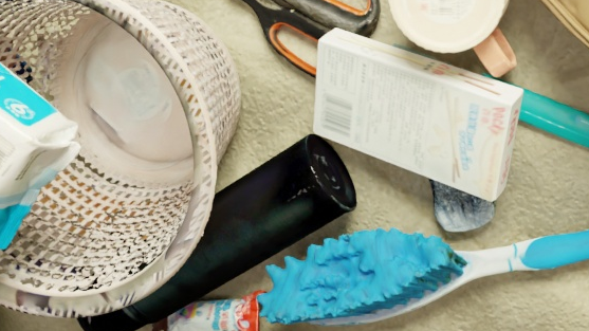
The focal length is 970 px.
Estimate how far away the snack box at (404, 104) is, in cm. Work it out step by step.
Endpoints: (315, 79), (513, 144)
Actual size ~ 15.4 cm
Size in pixels = sqrt((513 - 315)**2 + (144 - 79)**2) = 208 px
Distance from the camera = focal length * actual size / size in pixels = 970 * 15.4 / 208 = 71.8 cm
